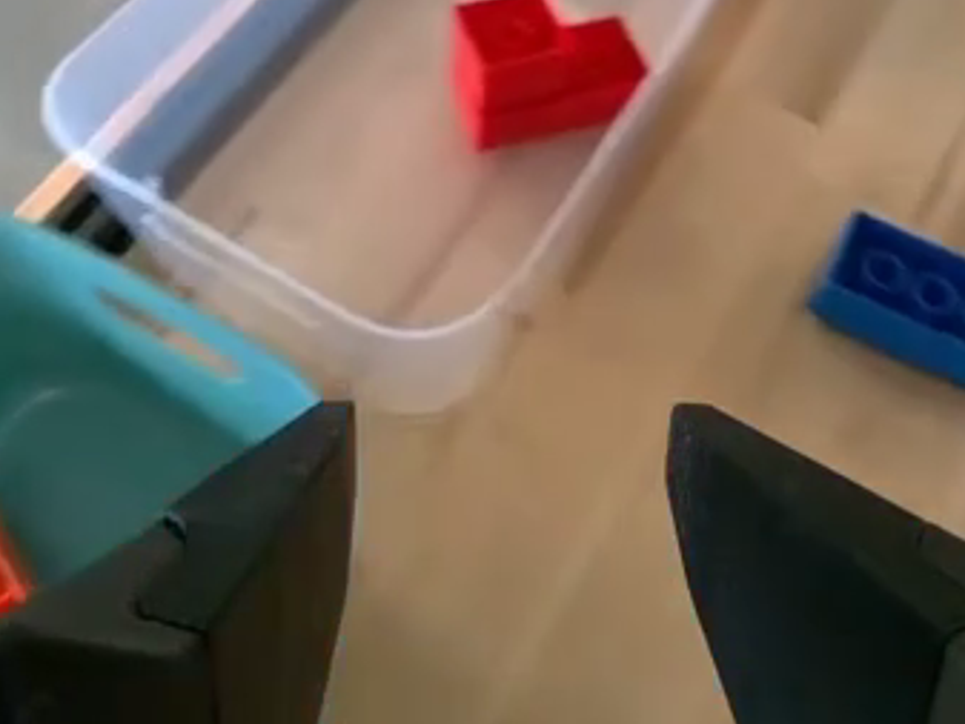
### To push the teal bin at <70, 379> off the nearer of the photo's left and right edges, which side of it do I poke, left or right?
Right

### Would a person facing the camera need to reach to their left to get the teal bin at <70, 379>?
No

